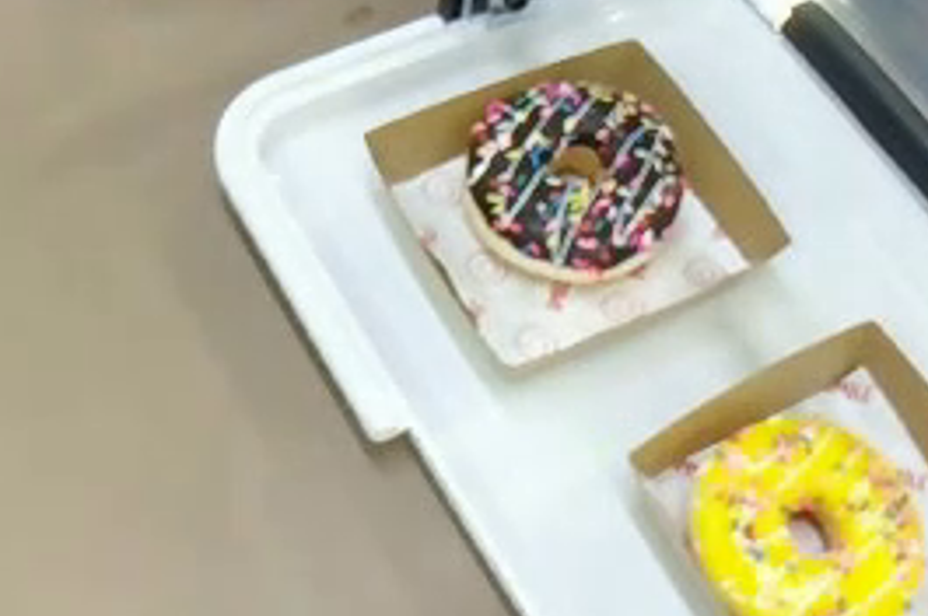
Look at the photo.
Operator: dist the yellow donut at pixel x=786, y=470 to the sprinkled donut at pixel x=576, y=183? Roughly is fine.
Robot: 15 cm
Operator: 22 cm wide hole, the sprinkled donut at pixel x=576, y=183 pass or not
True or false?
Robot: True
